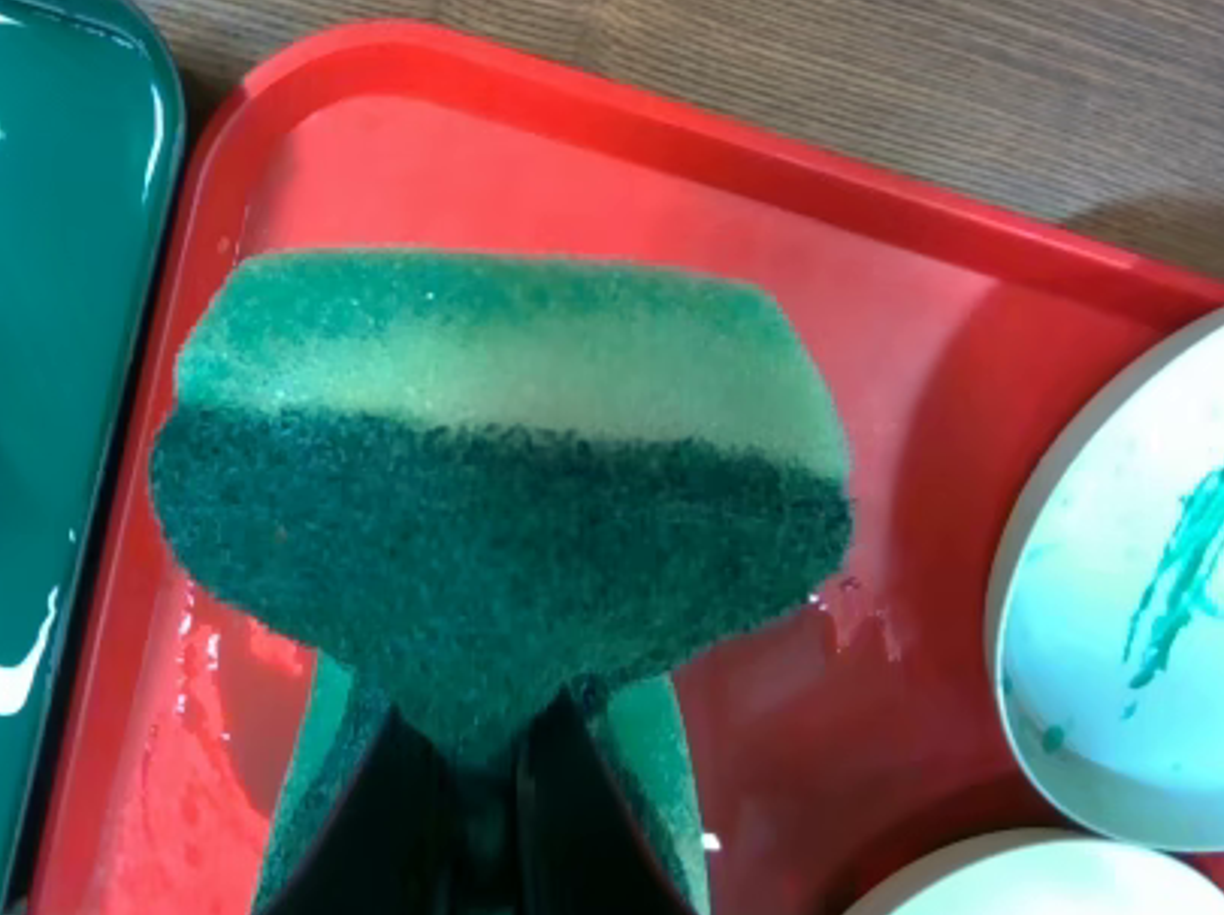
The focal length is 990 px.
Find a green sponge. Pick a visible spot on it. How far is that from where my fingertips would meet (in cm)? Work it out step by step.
Where the fingertips would meet: pixel (479, 736), depth ≈ 9.5 cm
Green sponge: pixel (503, 457), depth ≈ 7.3 cm
Forward = object depth - fingertip depth = 7.3 - 9.5 = -2.2 cm
Right of the fingertips ≈ 0.2 cm
Down from the fingertips ≈ -2.9 cm
Distance = √(forward² + right² + down²) = √((-2.2)² + 0.2² + (-2.9)²) = 3.6 cm
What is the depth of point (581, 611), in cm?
7.7
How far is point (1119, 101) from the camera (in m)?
0.258
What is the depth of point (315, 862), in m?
0.062
